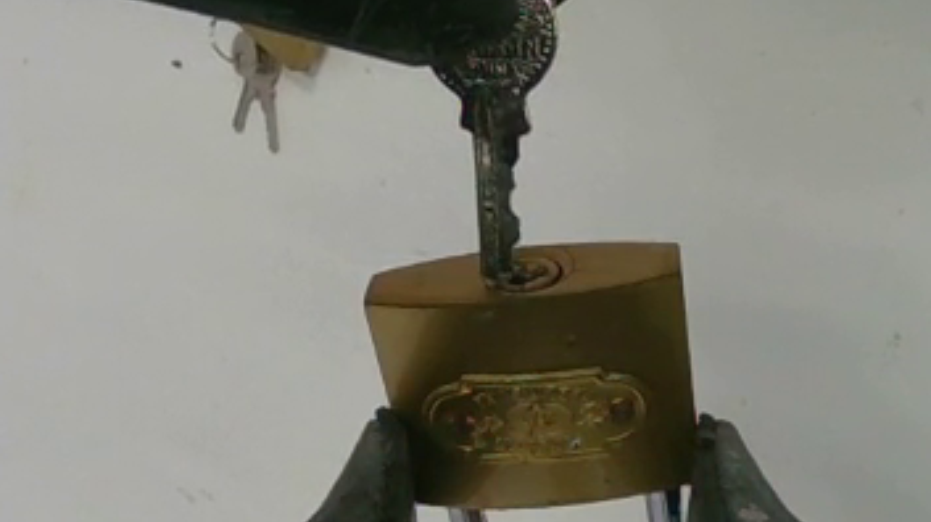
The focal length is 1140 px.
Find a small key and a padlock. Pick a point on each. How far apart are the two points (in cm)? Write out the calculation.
Small key: pixel (254, 64), depth ≈ 45.9 cm
Padlock: pixel (541, 370), depth ≈ 12.9 cm
Gap across the image ≈ 16.2 cm
Depth gap = 45.9 - 12.9 = 33.0 cm
Straight-line distance = √(gap across the image² + depth gap²) = √(16.2² + 33.0²) = 36.8 cm
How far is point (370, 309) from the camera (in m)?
0.133
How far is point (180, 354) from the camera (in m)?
0.523
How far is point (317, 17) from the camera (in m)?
0.103
